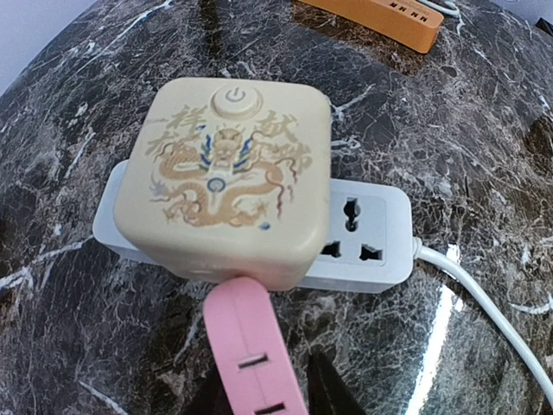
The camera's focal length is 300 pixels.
### Which one is more distant from the lens: point (242, 258) or point (92, 47)? Tell me briefly.
Point (92, 47), I'd say.

### Which one is more distant from the lens: point (283, 245) or point (499, 332)? Tell me briefly.
Point (499, 332), I'd say.

